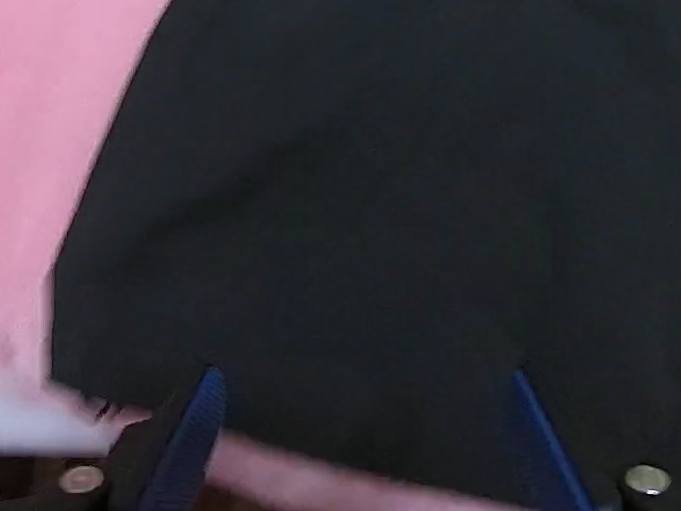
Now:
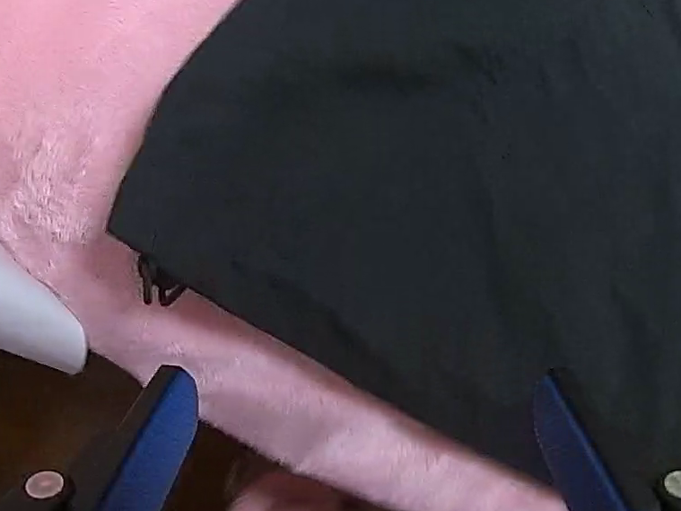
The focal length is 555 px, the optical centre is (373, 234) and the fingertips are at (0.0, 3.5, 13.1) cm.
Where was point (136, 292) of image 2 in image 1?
[95, 413]
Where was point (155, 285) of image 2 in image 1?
[111, 403]
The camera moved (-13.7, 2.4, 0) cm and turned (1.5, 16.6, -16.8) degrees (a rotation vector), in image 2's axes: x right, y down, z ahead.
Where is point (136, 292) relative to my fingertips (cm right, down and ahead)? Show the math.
Same point in image 1: (95, 413)
Lens distortion: too large to triangulate
Estimated depth: about 18.2 cm
Right of the camera: about -8.3 cm
Down from the camera: about 2.0 cm
From the fingertips = (right, down, depth) - fingertips = (-8.3, 2.0, 18.2) - (0.0, 3.5, 13.1) = (-8.3, -1.5, 5.1) cm
Would the fingertips close on that exact spot? no
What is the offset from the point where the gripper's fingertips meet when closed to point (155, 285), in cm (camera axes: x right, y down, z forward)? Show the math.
Same point in image 1: (111, 403)
Lens distortion: too large to triangulate
Estimated depth: about 18.3 cm
Right of the camera: about -7.6 cm
Down from the camera: about 1.8 cm
From the fingertips = (right, down, depth) - fingertips = (-7.6, 1.8, 18.3) - (0.0, 3.5, 13.1) = (-7.6, -1.7, 5.2) cm
Would the fingertips close on that exact spot? no
